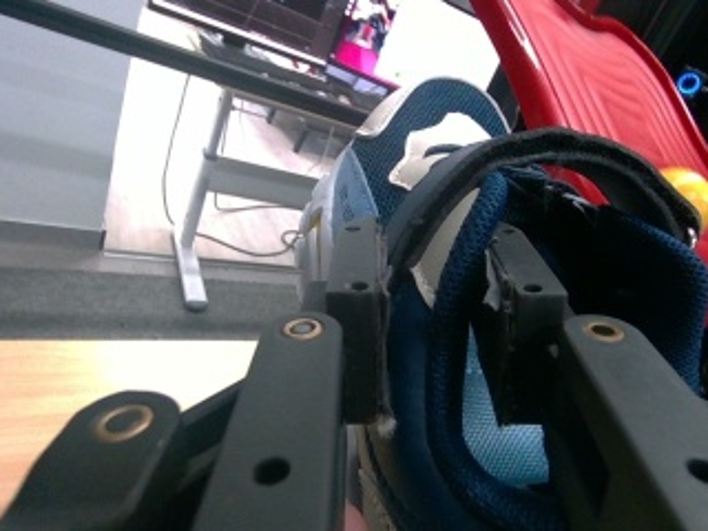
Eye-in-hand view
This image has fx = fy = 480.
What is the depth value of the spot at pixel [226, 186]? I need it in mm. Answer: 1813 millimeters
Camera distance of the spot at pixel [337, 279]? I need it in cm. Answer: 8.5 centimeters
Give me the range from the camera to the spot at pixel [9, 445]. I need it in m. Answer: 0.368 meters
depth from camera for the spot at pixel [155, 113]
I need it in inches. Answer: 77.7 inches
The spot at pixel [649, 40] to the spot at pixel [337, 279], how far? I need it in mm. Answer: 1633 millimeters
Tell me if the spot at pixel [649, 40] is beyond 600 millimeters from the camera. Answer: yes
